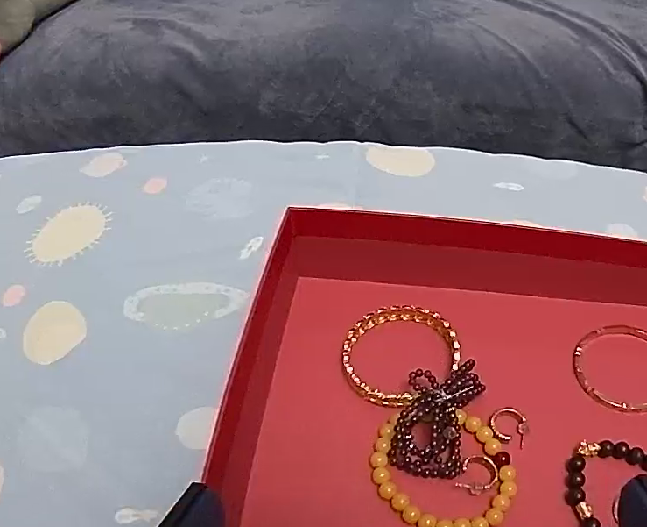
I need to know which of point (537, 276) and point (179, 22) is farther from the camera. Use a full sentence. In terms of distance to the camera, between point (537, 276) and point (179, 22) the larger belongs to point (179, 22).
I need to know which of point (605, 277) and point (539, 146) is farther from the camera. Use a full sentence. In terms of distance to the camera, between point (605, 277) and point (539, 146) the larger belongs to point (539, 146).
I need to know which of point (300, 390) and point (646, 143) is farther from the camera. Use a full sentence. In terms of distance to the camera, between point (300, 390) and point (646, 143) the larger belongs to point (646, 143).
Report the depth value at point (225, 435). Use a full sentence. Judging by eye, point (225, 435) is 19.3 centimeters from the camera.
